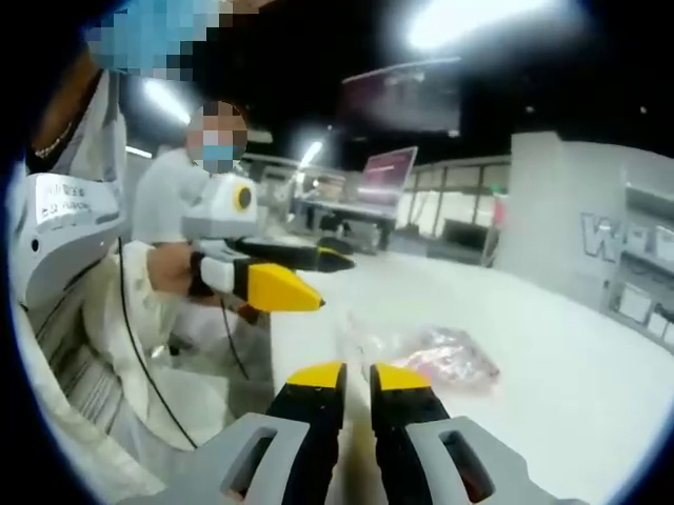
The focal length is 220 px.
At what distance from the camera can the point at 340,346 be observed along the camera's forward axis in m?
0.178

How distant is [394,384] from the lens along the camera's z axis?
3.35 inches

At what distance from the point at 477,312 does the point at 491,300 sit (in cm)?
14.2

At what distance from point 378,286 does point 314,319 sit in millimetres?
170

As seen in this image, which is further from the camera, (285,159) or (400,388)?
(285,159)

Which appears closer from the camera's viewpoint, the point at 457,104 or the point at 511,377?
the point at 511,377

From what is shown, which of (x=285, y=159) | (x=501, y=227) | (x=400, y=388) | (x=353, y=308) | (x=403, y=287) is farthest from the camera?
(x=285, y=159)

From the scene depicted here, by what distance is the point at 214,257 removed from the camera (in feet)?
0.526

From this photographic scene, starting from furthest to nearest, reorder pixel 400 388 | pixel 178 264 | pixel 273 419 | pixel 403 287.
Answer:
1. pixel 403 287
2. pixel 178 264
3. pixel 400 388
4. pixel 273 419

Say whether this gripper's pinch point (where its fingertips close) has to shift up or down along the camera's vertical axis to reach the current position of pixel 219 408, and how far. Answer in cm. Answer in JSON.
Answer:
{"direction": "down", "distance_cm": 14.8}

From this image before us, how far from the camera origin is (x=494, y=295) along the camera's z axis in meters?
0.471

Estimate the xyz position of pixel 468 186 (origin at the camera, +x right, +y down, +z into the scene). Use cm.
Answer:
(211.9, -135.0, 349.9)

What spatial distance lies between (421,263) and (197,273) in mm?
659

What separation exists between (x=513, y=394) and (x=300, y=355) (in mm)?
179

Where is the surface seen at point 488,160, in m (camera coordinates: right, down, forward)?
(2.377, -1.751, 3.064)

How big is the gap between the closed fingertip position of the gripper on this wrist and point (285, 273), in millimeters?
77

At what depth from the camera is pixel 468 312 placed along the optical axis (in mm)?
312

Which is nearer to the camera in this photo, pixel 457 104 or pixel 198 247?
pixel 198 247

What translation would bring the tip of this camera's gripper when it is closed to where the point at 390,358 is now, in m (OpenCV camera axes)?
(0.021, 0.025, 0.043)

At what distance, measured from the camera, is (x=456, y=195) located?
3.752 m

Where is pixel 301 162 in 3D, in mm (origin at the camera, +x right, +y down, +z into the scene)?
(-1154, -2305, 4772)

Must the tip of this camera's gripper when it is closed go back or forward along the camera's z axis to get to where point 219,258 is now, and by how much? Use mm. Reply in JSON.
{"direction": "forward", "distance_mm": 31}

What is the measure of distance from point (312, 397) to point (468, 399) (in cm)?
12.0

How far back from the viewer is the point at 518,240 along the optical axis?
2.335 meters

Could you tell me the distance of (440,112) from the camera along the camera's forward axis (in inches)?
22.57

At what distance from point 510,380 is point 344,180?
16.755ft

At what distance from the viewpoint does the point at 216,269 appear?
0.510 ft
